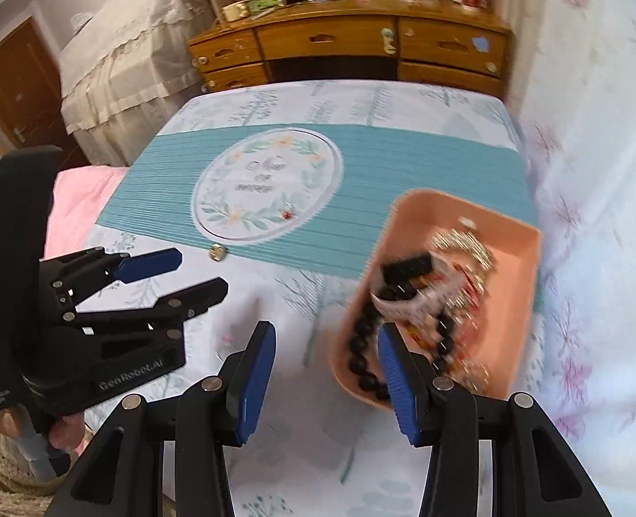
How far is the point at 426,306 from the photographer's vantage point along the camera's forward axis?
0.587 ft

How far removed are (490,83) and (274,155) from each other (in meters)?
0.779

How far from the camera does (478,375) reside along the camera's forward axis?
0.181 m

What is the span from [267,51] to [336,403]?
1089 mm

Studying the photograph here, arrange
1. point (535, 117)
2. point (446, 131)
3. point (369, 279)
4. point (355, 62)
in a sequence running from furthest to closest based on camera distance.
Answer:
point (355, 62) → point (535, 117) → point (446, 131) → point (369, 279)

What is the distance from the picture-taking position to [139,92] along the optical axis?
3.230 ft

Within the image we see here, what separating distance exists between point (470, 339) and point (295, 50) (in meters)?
1.014

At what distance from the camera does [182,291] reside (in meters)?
0.152

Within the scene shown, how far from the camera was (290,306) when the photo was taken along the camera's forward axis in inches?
9.75

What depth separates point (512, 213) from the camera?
0.823ft

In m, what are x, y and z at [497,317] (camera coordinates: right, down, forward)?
(0.155, 0.050, 0.202)

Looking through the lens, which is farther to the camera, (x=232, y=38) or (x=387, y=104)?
(x=232, y=38)

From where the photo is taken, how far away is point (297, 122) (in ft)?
1.283

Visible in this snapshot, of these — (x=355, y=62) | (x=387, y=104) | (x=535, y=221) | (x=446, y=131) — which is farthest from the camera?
(x=355, y=62)

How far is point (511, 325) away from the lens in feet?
0.601

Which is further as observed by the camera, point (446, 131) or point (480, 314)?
point (446, 131)

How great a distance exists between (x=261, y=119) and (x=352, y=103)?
0.152m

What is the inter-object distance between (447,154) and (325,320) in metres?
0.250

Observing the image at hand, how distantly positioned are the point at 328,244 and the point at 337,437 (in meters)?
0.176

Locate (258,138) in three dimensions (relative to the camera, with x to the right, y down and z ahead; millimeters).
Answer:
(-91, -182, 390)

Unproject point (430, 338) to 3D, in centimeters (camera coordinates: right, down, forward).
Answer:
(8.5, 6.1, 19.4)

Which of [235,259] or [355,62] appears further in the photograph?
[355,62]

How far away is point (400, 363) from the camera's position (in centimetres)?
8.7
